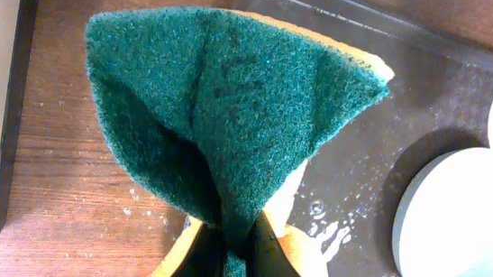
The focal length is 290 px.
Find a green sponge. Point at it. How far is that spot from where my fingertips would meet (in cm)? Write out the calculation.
Where the fingertips would meet: at (236, 218), depth: about 9.5 cm
Green sponge: at (226, 95), depth: about 7.8 cm
Ahead = object depth - fingertip depth = 7.8 - 9.5 = -1.7 cm
Right of the fingertips: about -0.2 cm
Down from the fingertips: about -3.9 cm
Distance = sqrt(ahead^2 + right^2 + down^2) = sqrt((-1.7)^2 + (-0.2)^2 + (-3.9)^2) = 4.3 cm
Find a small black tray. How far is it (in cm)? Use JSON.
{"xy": [429, 120], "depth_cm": 32.2}
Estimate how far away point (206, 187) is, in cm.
8.3
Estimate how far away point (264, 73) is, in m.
0.077
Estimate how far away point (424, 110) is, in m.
0.318
